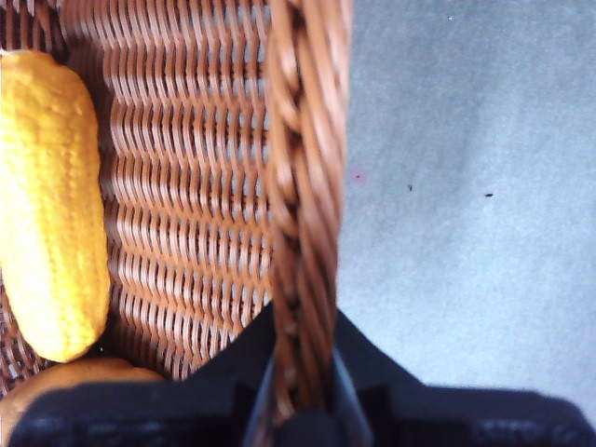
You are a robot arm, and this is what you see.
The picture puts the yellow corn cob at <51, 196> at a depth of 185 mm.
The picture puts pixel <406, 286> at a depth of 315 mm.
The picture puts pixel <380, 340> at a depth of 323 mm.
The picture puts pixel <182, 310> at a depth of 192 mm.
